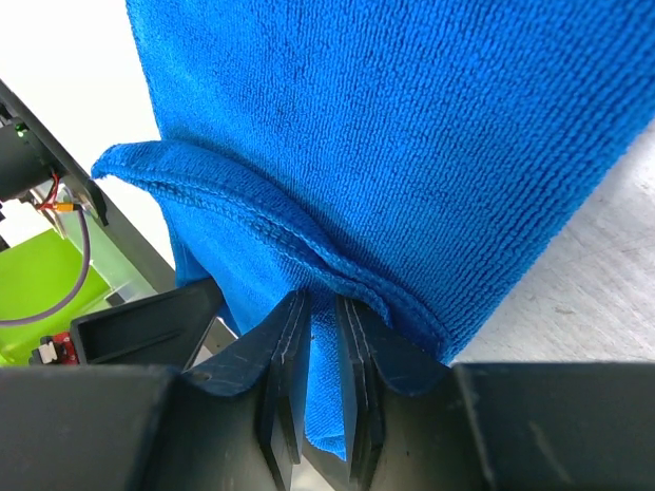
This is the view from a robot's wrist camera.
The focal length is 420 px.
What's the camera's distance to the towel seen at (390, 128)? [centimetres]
I'd estimate 8.9 cm.

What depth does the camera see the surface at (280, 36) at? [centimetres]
Depth: 9.5 cm.

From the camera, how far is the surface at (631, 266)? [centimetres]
7.7 cm, roughly.

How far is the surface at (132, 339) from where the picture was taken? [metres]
Roughly 0.222 m.

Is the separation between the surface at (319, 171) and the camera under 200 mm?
Yes.

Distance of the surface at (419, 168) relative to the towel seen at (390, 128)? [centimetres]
roughly 1.1 cm

